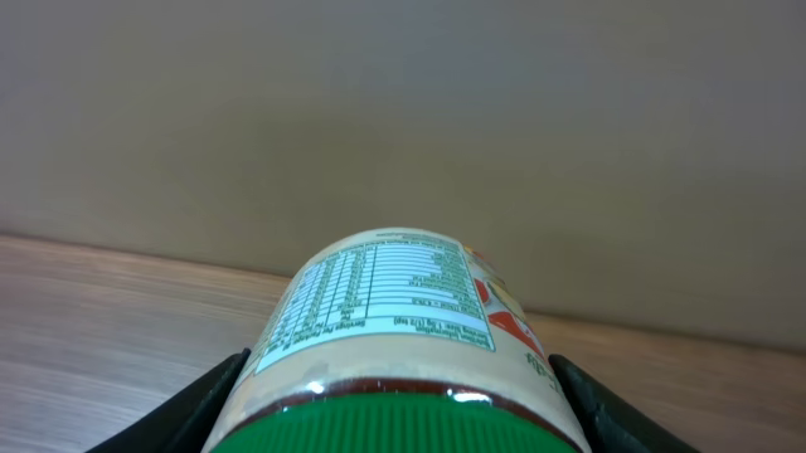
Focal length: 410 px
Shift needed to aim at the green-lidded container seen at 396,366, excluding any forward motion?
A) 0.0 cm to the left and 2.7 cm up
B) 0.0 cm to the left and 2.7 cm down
A)
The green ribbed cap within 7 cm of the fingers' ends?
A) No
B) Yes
B)
